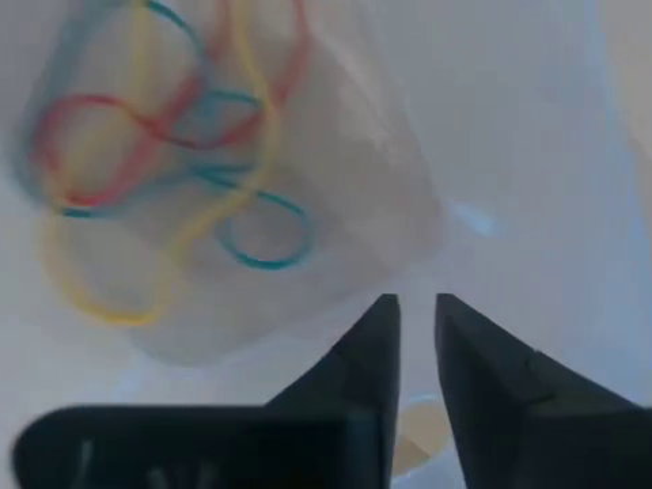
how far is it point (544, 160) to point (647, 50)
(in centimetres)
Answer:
roughly 4.9 centimetres
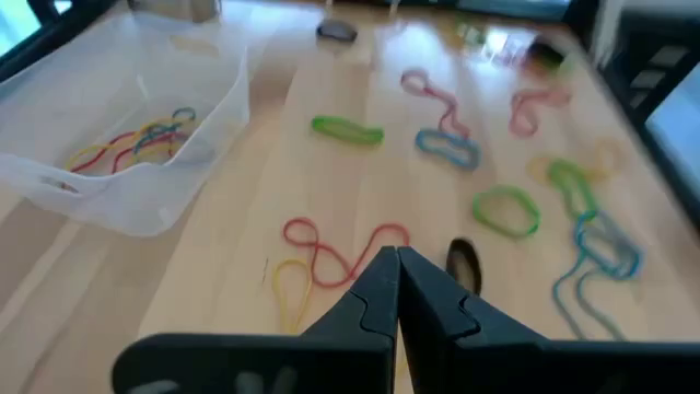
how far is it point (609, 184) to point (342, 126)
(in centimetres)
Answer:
roughly 28.7 centimetres
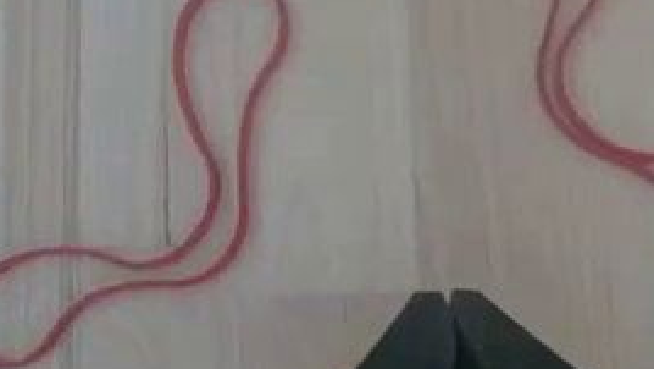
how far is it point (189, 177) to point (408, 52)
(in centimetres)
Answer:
roughly 6.6 centimetres
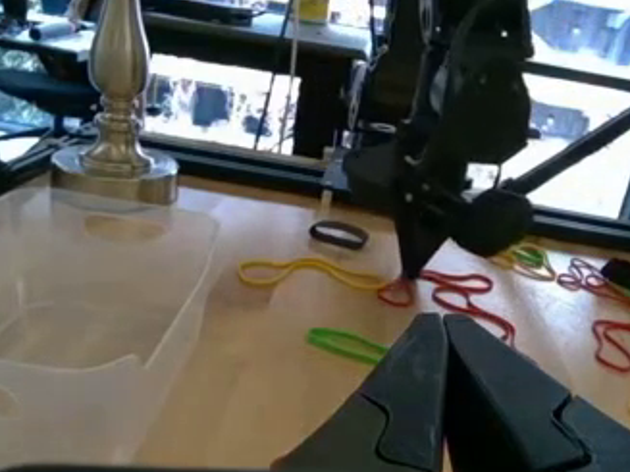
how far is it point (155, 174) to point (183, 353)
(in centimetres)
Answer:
roughly 29.2 centimetres
